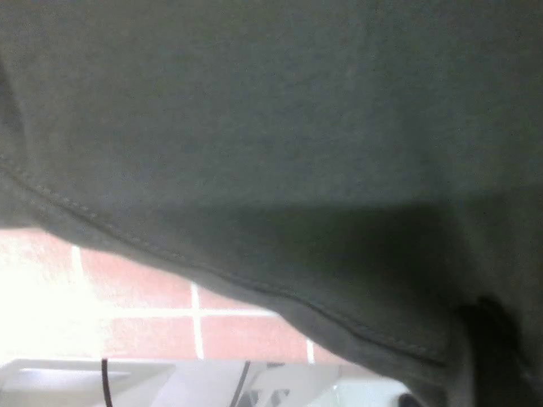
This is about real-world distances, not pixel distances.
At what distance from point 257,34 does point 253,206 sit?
61 millimetres

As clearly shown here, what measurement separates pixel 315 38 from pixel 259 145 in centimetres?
4.4

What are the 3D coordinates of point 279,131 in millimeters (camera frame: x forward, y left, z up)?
(193, -3, 27)

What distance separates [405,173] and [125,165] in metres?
0.105

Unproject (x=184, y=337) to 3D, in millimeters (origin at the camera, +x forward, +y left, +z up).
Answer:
(222, 37, -57)

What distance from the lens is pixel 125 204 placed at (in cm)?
19.8

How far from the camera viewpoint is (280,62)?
0.186m

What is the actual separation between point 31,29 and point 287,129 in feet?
0.331

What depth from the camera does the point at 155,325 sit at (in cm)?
22.4

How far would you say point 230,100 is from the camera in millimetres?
193

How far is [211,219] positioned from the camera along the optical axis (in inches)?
7.68

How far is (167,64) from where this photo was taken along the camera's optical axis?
19.4 cm

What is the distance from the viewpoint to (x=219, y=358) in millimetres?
222

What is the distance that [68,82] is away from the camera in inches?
7.90

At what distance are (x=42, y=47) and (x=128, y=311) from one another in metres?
0.110

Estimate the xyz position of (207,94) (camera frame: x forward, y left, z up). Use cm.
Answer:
(19.4, 2.4, 4.1)

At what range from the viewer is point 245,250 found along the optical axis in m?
0.193

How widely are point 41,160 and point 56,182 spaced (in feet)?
0.034
